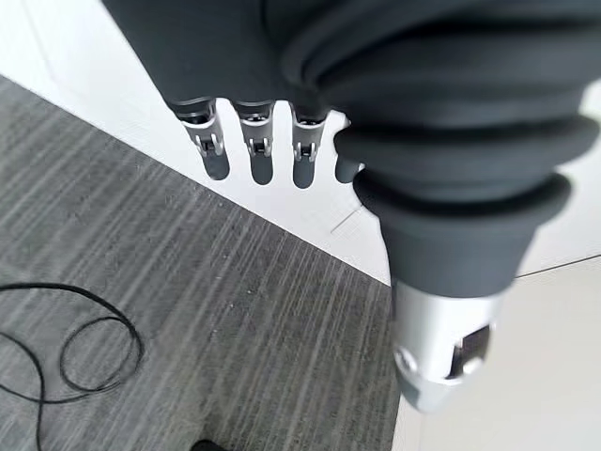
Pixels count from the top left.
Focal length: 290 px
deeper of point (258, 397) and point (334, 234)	point (334, 234)
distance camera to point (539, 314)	567mm
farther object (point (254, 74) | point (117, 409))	point (117, 409)
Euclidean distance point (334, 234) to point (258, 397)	448mm
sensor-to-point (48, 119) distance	737mm
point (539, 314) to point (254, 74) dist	712mm
